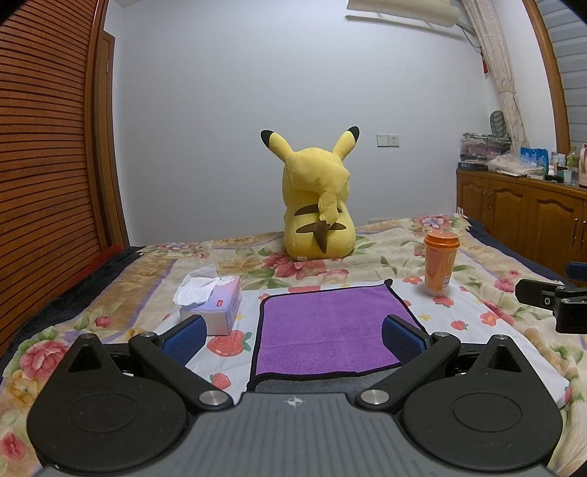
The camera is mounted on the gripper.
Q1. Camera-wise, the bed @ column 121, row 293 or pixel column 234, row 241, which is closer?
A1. bed @ column 121, row 293

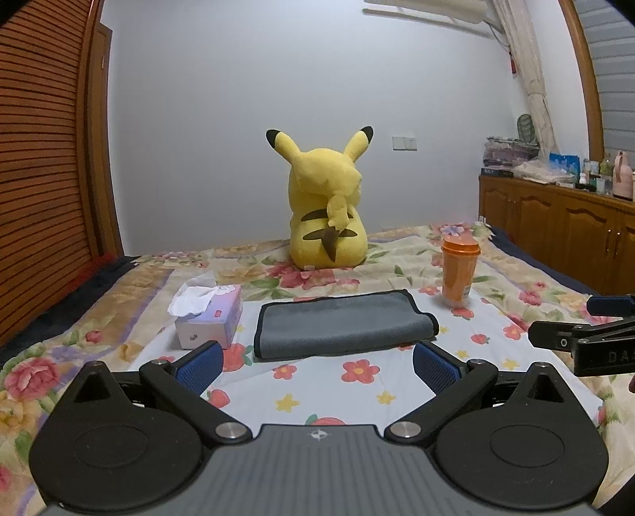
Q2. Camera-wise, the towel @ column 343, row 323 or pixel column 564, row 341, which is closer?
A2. pixel column 564, row 341

